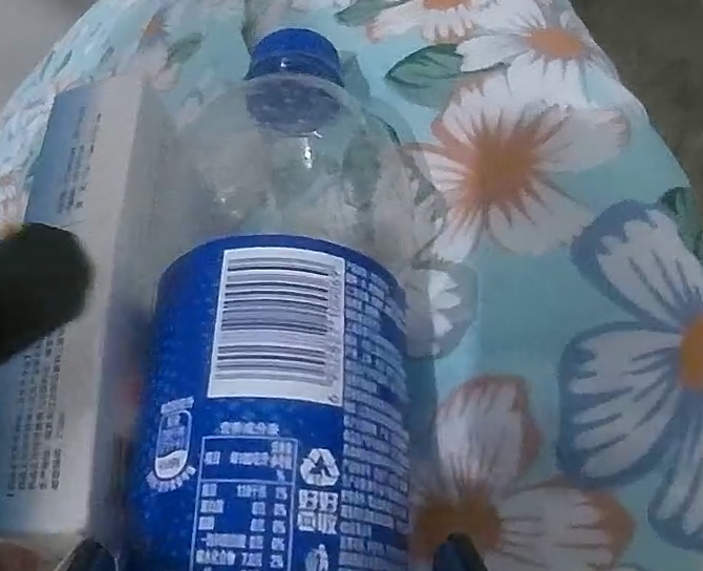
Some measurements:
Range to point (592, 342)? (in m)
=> I'd say 0.139 m.
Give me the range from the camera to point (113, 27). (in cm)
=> 41.2 cm from the camera.
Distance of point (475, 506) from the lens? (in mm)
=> That's 138 mm.
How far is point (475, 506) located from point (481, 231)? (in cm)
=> 7.1 cm
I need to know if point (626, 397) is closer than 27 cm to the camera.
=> yes
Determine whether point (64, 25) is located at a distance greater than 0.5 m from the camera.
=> yes
